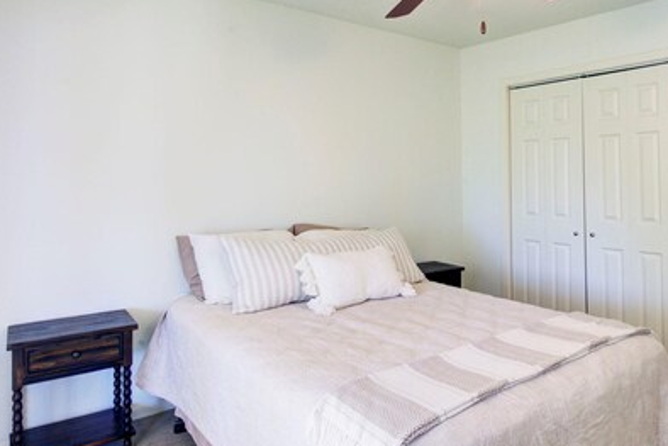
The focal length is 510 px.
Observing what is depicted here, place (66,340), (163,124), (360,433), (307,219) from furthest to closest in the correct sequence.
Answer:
(307,219)
(163,124)
(66,340)
(360,433)

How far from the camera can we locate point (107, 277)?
2661 millimetres

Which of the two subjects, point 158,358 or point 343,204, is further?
point 343,204

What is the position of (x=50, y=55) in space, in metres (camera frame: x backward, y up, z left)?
(-2.43, 0.82, 1.37)

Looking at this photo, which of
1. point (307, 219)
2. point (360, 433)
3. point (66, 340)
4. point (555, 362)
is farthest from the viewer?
point (307, 219)

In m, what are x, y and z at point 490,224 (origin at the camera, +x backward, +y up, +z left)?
(-4.05, 0.00, -1.27)

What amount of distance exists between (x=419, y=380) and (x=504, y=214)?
8.67 ft

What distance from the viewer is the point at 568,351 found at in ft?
5.87

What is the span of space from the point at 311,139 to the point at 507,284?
196 cm

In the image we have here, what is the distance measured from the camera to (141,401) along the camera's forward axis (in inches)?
111

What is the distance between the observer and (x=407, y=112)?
151 inches

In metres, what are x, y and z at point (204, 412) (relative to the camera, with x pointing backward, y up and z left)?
(-2.15, -0.75, 0.52)

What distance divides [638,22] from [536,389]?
8.63 ft

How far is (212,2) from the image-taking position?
9.37ft

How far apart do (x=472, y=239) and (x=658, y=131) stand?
1623 millimetres

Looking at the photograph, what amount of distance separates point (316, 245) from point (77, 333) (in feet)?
3.89

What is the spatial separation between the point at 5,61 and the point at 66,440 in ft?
5.69

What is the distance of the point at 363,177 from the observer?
3.60m

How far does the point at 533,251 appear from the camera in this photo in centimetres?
383

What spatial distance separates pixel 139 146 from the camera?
8.85ft

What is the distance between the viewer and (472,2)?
299 cm

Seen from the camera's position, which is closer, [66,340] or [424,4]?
[66,340]
